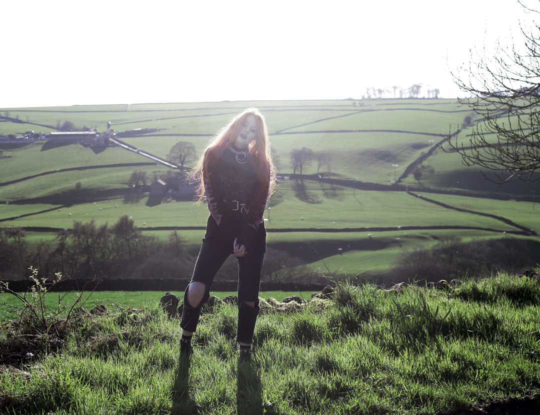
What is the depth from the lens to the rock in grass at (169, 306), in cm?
522.7
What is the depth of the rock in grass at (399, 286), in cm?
585.9
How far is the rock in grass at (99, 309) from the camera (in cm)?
490.8
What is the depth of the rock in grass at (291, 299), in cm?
616.4
